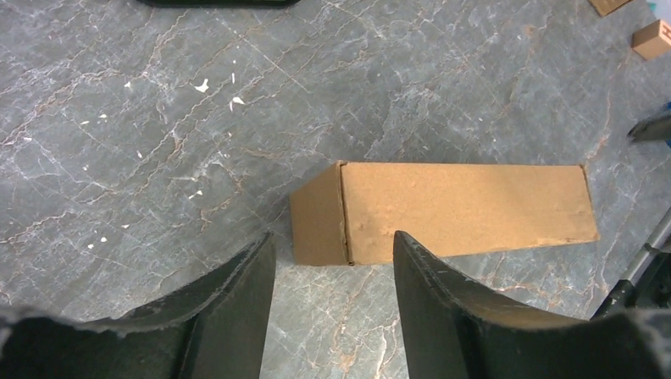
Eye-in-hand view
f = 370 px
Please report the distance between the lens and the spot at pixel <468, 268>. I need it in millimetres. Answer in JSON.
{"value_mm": 304}
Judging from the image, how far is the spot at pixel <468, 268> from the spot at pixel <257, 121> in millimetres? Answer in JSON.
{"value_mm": 207}
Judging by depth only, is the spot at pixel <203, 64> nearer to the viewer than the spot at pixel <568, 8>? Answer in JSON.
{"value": true}
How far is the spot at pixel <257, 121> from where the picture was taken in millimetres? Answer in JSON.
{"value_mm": 265}
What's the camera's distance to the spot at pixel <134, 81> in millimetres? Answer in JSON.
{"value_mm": 241}
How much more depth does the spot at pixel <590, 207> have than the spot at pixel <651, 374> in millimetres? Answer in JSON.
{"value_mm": 207}
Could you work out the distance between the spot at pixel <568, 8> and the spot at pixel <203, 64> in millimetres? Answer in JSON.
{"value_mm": 433}
